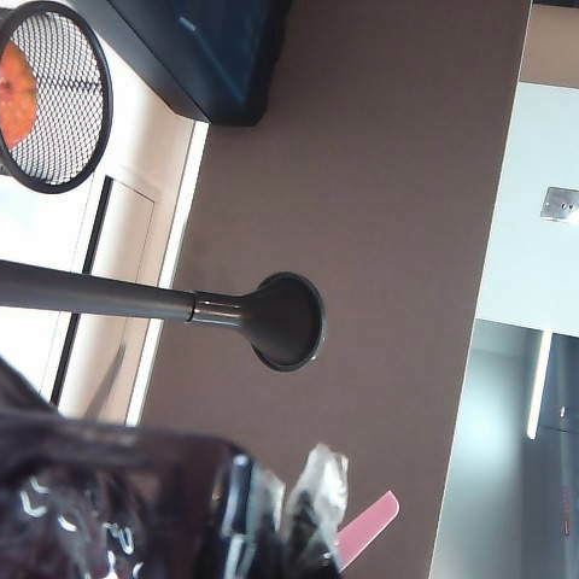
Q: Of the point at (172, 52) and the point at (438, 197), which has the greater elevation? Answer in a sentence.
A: Of the point at (172, 52) and the point at (438, 197), the point at (438, 197) is higher.
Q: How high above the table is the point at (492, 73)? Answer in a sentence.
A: The point at (492, 73) is 316 millimeters above the table.
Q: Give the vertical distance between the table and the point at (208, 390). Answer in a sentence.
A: Relative to the table, the height of the point at (208, 390) is 84 millimeters.
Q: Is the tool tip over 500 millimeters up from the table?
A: No.
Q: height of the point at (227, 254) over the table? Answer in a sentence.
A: The point at (227, 254) is 72 millimeters above the table.
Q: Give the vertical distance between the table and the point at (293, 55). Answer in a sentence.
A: Relative to the table, the height of the point at (293, 55) is 99 millimeters.
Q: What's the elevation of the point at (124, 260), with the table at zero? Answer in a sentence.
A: Relative to the table, the height of the point at (124, 260) is 0 millimeters.
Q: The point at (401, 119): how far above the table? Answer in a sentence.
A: Relative to the table, the height of the point at (401, 119) is 232 millimeters.
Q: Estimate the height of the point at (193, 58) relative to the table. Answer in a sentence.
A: The point at (193, 58) is 79 millimeters above the table.
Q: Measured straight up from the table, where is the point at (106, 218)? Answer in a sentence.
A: Relative to the table, the height of the point at (106, 218) is 0 millimeters.
